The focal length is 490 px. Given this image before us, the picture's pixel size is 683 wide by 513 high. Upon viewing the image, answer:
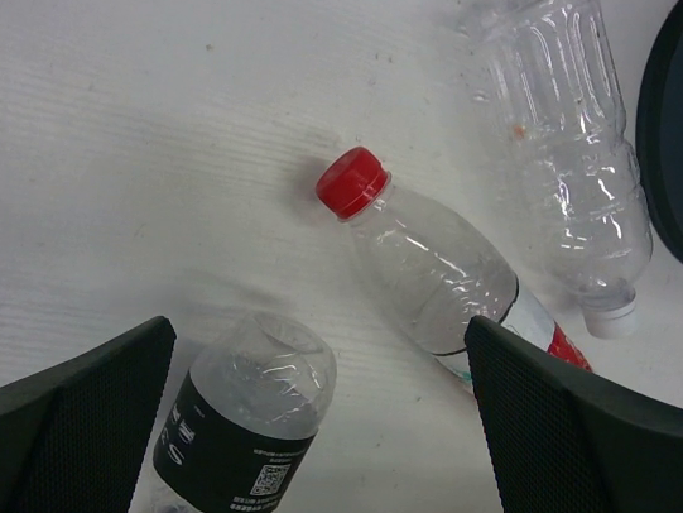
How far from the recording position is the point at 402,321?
255mm

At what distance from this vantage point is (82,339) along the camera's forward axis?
0.22 metres

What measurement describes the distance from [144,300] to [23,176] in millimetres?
73

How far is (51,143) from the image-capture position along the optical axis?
0.21m

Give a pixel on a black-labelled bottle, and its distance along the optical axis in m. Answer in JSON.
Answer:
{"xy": [245, 437], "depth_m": 0.194}

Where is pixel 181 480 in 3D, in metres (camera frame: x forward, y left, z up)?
(0.199, 0.066, -0.093)

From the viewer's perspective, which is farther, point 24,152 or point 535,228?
point 535,228

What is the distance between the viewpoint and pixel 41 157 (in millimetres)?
211

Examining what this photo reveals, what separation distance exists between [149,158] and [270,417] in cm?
12.9

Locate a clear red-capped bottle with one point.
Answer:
[433, 268]

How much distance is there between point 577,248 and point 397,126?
12.2cm

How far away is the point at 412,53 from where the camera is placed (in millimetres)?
270

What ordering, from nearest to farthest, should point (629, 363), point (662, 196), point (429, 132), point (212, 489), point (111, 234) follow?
point (212, 489) → point (111, 234) → point (429, 132) → point (662, 196) → point (629, 363)

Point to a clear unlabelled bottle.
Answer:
[566, 115]

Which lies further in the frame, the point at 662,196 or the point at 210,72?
the point at 662,196

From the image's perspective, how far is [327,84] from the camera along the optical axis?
254 millimetres

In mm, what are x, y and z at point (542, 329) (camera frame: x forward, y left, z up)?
(246, -101, -37)

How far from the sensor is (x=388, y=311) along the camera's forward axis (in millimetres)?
281

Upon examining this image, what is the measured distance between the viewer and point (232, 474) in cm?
19.5

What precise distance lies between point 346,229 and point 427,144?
0.222 ft
